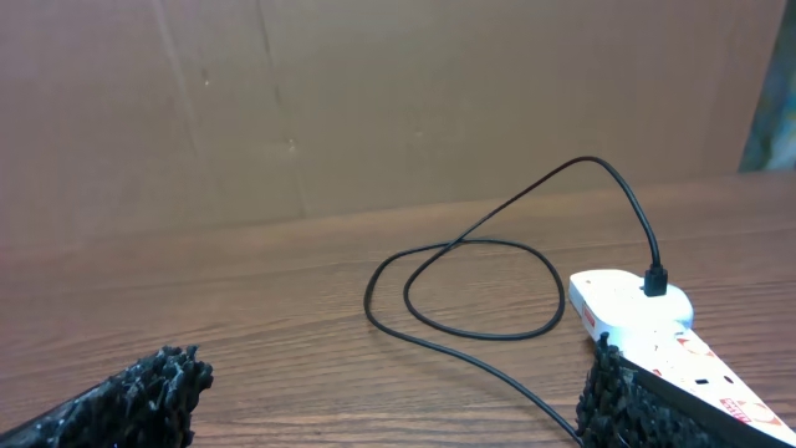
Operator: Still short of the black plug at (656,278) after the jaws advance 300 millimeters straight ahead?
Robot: no
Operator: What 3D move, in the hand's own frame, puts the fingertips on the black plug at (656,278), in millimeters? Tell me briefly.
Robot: Go 183 millimeters right, 82 millimeters down and 170 millimeters forward.
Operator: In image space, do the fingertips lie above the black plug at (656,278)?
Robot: No.
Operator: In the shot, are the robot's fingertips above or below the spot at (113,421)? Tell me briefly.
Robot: The robot's fingertips appear above the spot at (113,421) in the shot.
